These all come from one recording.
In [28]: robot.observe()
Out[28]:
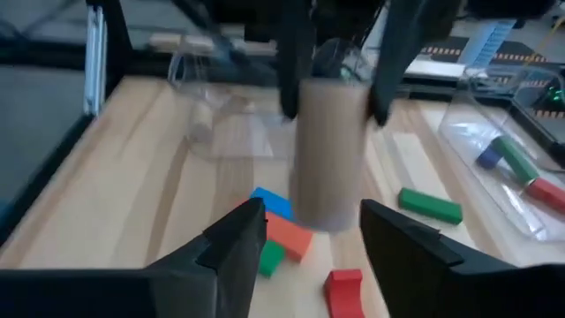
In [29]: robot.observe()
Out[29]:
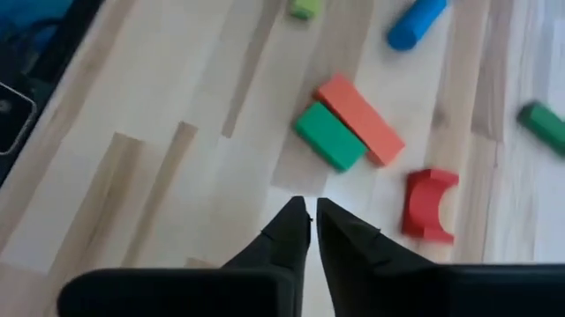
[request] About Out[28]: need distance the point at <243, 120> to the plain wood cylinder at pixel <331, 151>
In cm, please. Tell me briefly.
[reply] About 34.8 centimeters.
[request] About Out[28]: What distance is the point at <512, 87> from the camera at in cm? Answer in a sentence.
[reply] Its depth is about 55.1 centimeters.
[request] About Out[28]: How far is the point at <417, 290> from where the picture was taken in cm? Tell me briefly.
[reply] Somewhere near 6.6 centimeters.
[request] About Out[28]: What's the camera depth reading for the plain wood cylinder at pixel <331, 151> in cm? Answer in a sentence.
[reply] It's roughly 11.2 centimeters from the lens.
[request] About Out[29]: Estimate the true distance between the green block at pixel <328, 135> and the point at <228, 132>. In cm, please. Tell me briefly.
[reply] About 8.5 centimeters.
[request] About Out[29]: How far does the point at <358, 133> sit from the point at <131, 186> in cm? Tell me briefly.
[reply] Best guess: 19.0 centimeters.
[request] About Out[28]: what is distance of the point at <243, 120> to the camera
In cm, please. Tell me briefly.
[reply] Estimated at 44.4 centimeters.
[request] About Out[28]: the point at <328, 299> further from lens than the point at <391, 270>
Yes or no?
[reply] Yes.
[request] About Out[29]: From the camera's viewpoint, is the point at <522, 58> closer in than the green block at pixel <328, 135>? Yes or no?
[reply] No.
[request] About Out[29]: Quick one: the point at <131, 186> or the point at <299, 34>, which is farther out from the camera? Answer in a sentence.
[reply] The farther one is the point at <299, 34>.
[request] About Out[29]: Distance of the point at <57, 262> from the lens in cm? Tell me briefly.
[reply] Depth: 20.1 centimeters.
